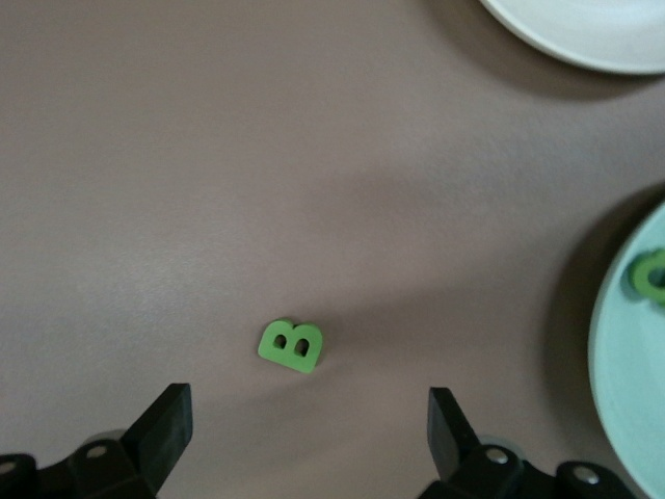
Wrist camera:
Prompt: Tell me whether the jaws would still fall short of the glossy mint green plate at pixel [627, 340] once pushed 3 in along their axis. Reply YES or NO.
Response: NO

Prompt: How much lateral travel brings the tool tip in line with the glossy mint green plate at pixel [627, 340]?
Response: Taken left-right from the claw, the glossy mint green plate at pixel [627, 340] is located 16.8 cm to the right.

